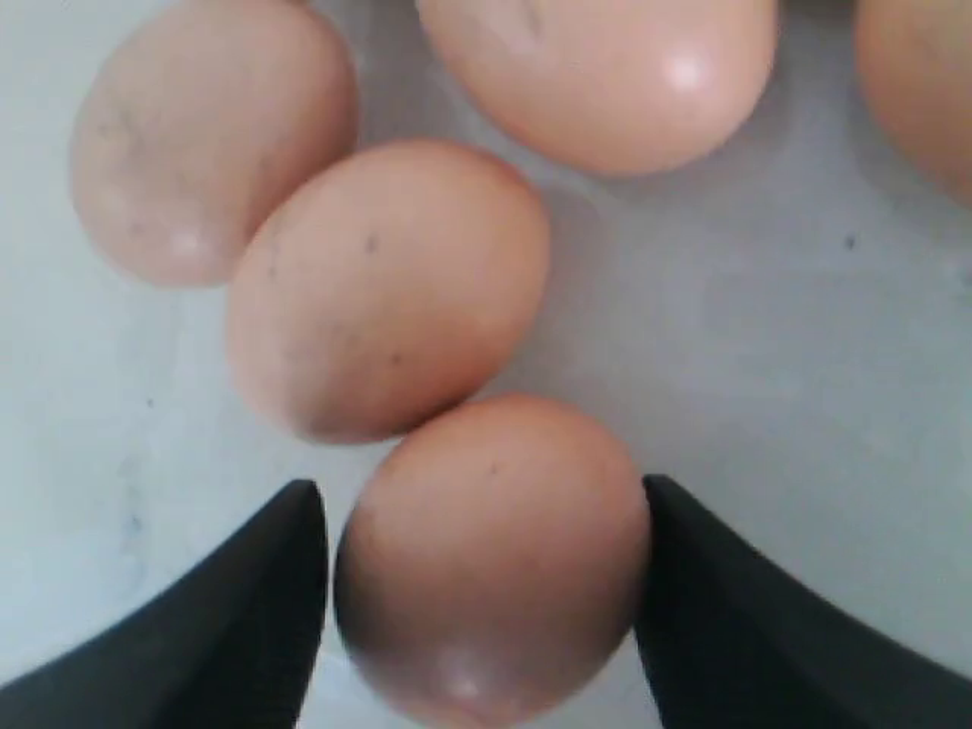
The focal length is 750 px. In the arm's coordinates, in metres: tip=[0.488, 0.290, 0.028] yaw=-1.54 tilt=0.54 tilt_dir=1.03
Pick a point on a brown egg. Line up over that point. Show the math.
Brown egg: pixel (494, 547)
Where the gripper would land: (480, 532)
Error right in the image ~ 0.013 m
Error up in the image ~ 0.008 m (measured in the arm's xy plane; from this camera angle, the point appears below the landing spot)
Image right, in the arm's axes = (cos(yaw), sin(yaw)) = (cos(-1.54), sin(-1.54)) = (0.031, -1.000)
Image up, in the arm's axes = (-sin(yaw), cos(yaw)) = (1.000, 0.031)
Move = error right * image right + error up * image up = 0.013 * (0.031, -1.000) + 0.008 * (1.000, 0.031) = (0.008, -0.013) m
Target = tip + move = (0.488, 0.290) + (0.008, -0.013) = (0.496, 0.277) m
Distance to move = sqrt(0.008**2 + (-0.013)**2) = 0.015 m
Lined up before the move (within 0.02 m)? 0.015 < 0.02, so yes
